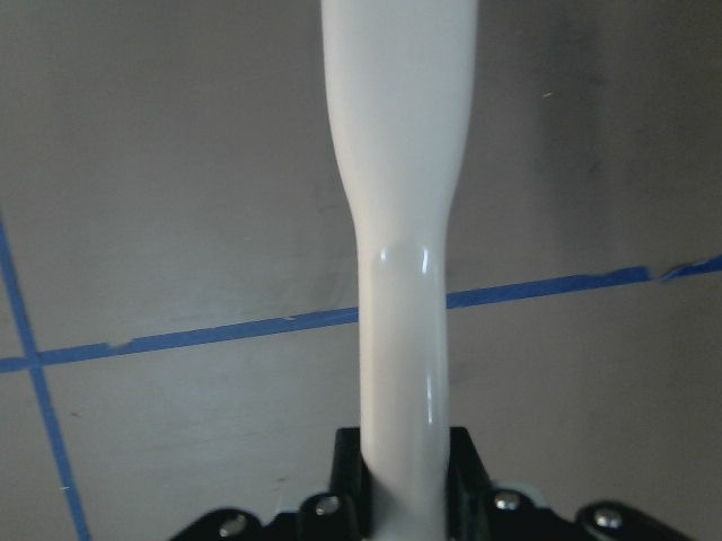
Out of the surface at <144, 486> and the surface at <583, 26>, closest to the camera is the surface at <583, 26>.
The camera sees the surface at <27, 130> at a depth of 31.5 centimeters.
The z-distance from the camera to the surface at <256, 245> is 32.3 centimeters.
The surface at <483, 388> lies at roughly 33.6 centimeters from the camera.
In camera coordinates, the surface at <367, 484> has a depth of 13.8 centimeters.
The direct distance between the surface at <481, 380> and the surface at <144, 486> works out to 24.4 centimeters.
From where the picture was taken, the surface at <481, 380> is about 33.5 centimeters away.
